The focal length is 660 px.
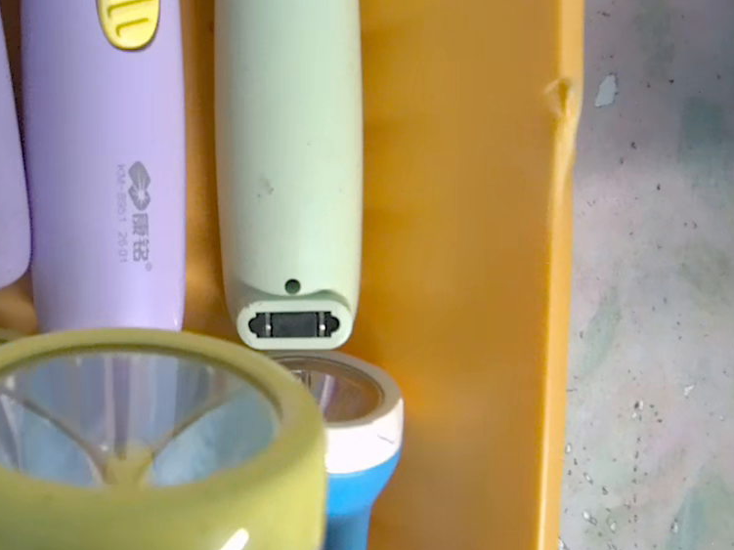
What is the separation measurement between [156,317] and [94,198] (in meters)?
0.028

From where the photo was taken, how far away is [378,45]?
0.590 feet

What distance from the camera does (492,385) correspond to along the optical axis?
18.2cm

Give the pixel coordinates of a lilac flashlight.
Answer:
[119,539]

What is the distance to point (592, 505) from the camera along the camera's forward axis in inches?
12.97

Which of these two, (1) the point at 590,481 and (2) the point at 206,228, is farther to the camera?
(1) the point at 590,481

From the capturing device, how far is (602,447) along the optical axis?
325 mm

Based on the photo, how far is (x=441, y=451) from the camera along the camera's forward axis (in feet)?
0.640

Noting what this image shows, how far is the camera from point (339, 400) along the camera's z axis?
0.184 metres

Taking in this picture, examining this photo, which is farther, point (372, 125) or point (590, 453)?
point (590, 453)

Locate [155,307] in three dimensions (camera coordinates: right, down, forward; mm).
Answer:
(-44, 7, 135)

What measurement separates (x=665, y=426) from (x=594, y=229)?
4.02 inches

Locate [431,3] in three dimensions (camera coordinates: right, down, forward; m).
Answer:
(0.013, -0.060, 0.168)

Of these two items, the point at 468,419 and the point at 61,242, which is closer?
the point at 61,242

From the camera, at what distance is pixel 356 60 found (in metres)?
0.165

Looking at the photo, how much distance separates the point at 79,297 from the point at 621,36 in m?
0.226

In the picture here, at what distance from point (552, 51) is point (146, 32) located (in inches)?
3.26

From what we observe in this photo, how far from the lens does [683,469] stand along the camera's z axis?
1.198 feet
